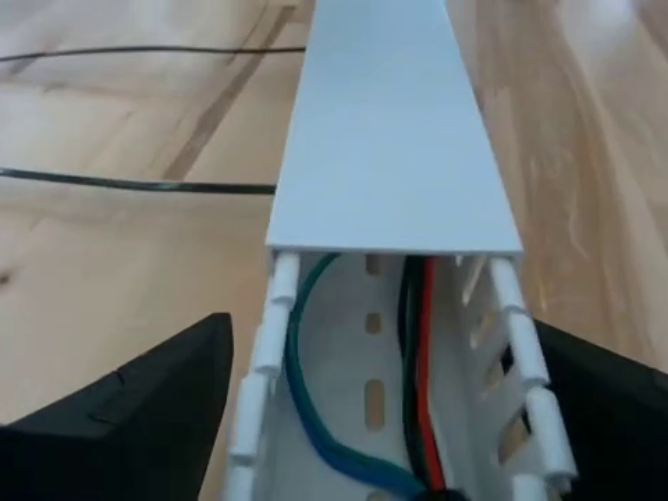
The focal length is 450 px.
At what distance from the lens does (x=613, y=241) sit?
16.7 cm

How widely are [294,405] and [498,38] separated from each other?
10.35 inches

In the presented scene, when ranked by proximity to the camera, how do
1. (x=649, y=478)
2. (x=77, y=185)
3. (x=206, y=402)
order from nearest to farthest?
(x=649, y=478)
(x=206, y=402)
(x=77, y=185)

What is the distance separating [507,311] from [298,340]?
0.211 feet

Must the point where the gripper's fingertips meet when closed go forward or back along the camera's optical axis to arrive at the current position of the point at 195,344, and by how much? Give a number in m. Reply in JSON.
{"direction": "back", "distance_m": 0.026}

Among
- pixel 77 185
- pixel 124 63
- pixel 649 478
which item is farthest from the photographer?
pixel 124 63

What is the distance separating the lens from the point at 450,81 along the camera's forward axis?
139 millimetres

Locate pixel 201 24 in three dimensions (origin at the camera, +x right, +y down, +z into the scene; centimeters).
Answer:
(-8.7, -14.8, 29.3)

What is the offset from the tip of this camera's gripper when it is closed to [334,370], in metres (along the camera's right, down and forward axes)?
(-0.009, 0.014, 0.017)

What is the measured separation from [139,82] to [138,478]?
22.9 cm

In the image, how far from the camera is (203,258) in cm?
16.0

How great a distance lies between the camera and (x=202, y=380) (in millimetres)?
83

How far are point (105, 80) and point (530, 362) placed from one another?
25.3 cm

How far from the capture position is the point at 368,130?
0.392 ft

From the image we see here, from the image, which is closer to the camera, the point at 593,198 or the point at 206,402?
the point at 206,402

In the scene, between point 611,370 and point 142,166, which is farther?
point 142,166

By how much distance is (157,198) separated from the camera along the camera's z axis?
181 mm

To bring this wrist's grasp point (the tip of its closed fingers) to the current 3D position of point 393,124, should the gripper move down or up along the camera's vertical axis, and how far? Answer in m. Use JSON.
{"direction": "up", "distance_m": 0.054}

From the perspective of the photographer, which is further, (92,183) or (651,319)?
(92,183)

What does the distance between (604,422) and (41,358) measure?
145 millimetres

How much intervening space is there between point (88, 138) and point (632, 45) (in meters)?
0.313

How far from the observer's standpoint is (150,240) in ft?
0.541

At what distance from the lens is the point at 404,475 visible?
0.108m

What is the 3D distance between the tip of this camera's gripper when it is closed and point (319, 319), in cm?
3.2

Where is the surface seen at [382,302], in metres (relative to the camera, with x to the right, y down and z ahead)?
(0.015, 0.016, 0.142)

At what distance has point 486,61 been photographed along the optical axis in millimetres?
261

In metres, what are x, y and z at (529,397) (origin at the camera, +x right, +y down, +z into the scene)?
(0.034, 0.025, 0.078)
